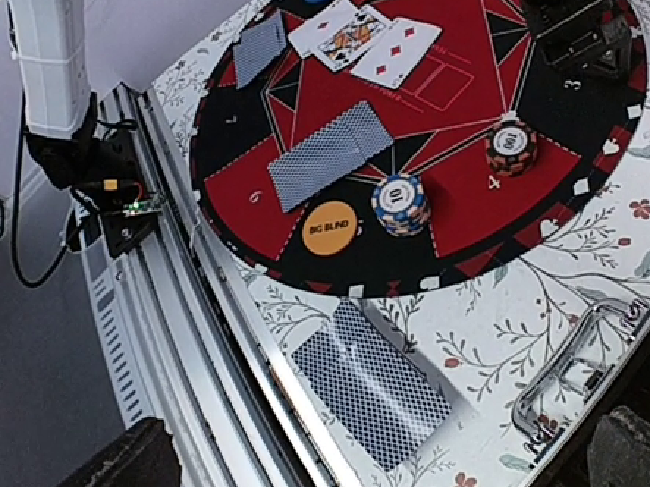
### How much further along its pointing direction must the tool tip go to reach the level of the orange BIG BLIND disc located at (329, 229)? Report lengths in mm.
294

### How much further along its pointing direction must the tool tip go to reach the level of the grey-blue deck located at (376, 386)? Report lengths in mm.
171

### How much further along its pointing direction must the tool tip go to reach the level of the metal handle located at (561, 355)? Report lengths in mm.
158

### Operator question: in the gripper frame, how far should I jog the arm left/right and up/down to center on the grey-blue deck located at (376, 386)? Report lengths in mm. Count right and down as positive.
[-2, 166]

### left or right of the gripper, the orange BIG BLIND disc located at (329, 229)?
left

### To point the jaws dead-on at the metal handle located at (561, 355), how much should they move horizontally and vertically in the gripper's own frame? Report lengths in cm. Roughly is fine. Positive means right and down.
[12, 13]

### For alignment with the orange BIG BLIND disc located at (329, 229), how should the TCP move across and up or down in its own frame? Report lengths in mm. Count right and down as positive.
[-40, 114]

